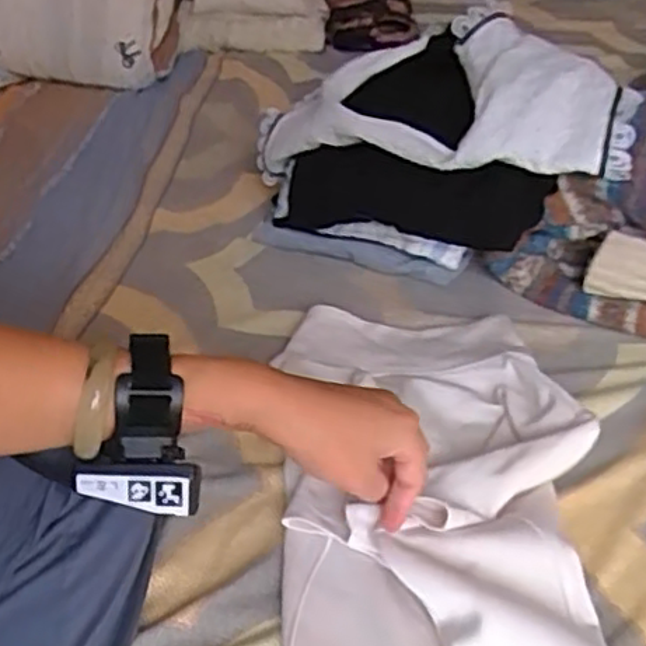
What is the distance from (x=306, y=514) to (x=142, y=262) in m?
0.392

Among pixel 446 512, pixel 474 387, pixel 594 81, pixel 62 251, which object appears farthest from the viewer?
pixel 62 251

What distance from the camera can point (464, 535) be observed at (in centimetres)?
52.3

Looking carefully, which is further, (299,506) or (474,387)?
(474,387)

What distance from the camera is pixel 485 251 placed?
0.807 m

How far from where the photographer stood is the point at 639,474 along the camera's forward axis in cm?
62.7

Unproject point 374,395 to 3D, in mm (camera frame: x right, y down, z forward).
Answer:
(30, 44, 479)

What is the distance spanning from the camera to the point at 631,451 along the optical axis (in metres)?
0.644

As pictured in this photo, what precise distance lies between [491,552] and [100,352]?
0.280 meters

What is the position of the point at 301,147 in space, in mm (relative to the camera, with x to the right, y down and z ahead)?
(-24, -181, 860)

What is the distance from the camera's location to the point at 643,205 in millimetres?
724

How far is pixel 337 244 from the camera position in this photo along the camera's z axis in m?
0.878

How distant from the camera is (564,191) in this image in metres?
0.758

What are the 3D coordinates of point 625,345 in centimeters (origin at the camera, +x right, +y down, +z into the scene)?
(27.6, 2.2, 76.7)

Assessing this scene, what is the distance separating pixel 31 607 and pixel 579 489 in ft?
1.307

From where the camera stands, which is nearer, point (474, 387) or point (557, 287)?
point (474, 387)

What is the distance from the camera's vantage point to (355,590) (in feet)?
1.709

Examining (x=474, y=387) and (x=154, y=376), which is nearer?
(x=154, y=376)

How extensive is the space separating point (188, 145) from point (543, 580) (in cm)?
82.2

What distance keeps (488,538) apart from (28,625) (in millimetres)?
288

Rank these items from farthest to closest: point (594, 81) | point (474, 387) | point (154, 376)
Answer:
point (594, 81) > point (474, 387) > point (154, 376)

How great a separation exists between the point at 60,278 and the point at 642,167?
64.8cm

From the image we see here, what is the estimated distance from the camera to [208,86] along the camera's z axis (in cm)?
123.6
